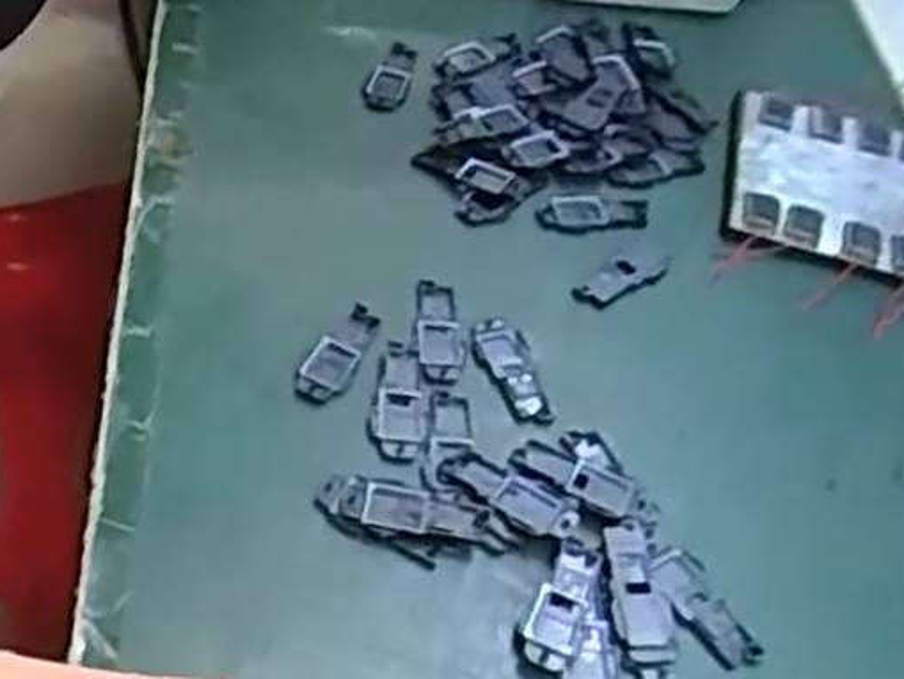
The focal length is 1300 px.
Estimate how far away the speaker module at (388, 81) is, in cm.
50.2
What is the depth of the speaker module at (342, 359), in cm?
40.3
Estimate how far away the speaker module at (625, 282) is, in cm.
43.8
